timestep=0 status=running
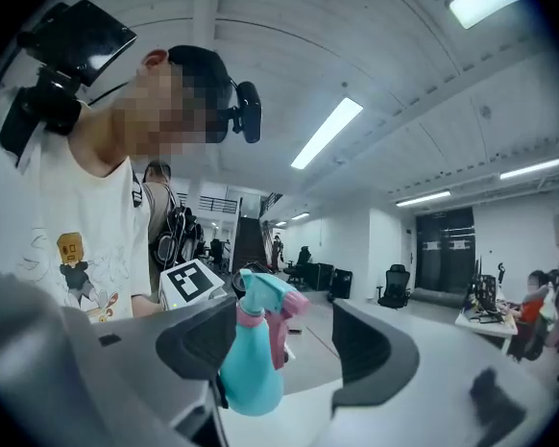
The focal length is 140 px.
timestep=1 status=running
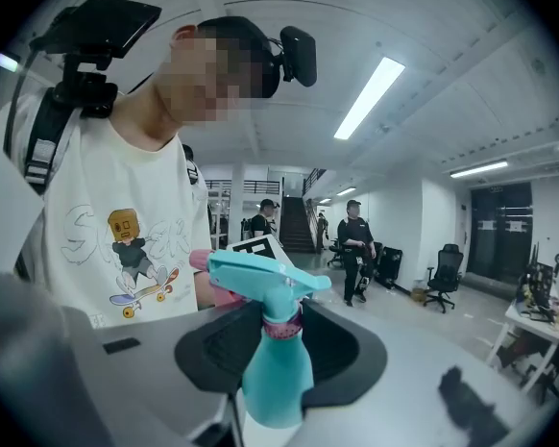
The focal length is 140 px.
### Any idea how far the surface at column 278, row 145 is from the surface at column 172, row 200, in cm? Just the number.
325

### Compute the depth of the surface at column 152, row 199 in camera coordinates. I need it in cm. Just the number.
18

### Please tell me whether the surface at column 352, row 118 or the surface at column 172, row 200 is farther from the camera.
surface at column 352, row 118

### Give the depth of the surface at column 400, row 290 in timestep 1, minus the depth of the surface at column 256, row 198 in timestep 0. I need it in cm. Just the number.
-291

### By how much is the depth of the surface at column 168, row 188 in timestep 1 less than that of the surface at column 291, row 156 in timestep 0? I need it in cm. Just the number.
233

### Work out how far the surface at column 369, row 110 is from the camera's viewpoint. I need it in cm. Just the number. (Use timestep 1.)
117

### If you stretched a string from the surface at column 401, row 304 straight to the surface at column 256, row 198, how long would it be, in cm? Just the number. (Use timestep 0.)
529

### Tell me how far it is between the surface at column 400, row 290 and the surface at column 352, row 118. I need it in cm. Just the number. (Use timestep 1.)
355

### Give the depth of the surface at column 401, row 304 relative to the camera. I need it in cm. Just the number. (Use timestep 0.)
204

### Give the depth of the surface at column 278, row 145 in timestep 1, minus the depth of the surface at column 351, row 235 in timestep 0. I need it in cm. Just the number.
-54

